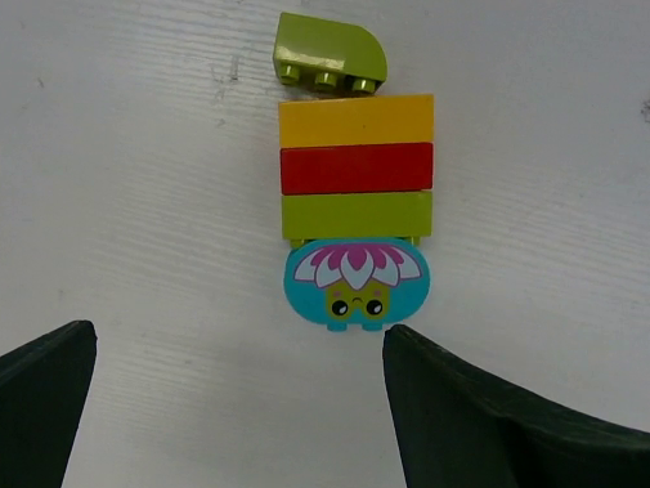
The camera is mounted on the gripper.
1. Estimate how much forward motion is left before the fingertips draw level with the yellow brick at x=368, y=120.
9.8 cm
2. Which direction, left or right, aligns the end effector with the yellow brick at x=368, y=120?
Right
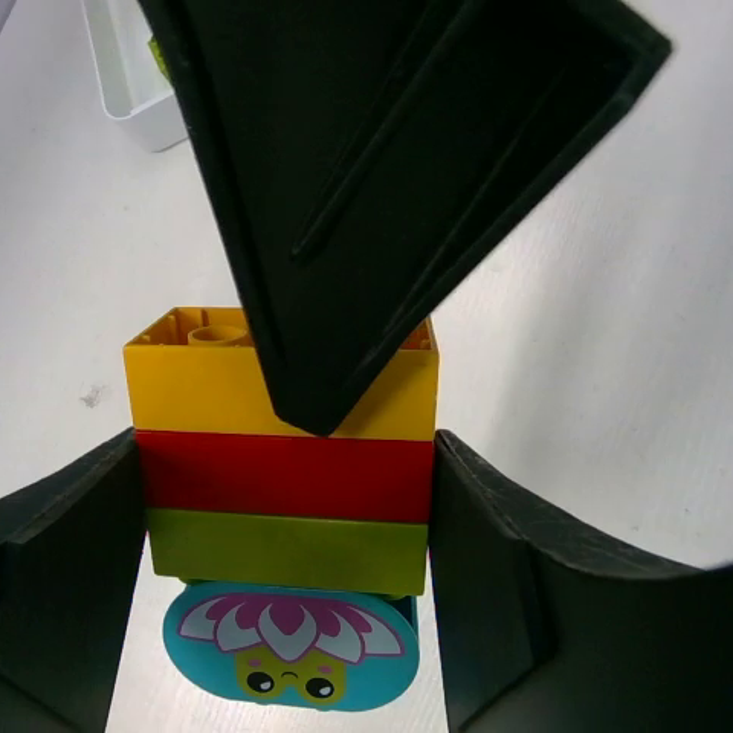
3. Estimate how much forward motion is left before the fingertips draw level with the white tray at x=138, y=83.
37.9 cm
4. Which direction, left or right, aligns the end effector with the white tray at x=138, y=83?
Left
